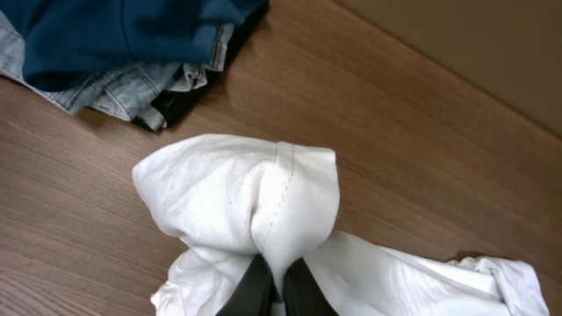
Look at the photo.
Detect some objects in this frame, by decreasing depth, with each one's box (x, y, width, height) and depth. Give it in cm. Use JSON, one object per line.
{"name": "black garment", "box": [132, 0, 137, 132], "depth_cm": 32.8}
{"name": "light blue denim garment", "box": [0, 11, 234, 120], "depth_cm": 29.6}
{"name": "dark blue garment", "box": [0, 0, 263, 91], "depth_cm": 24.6}

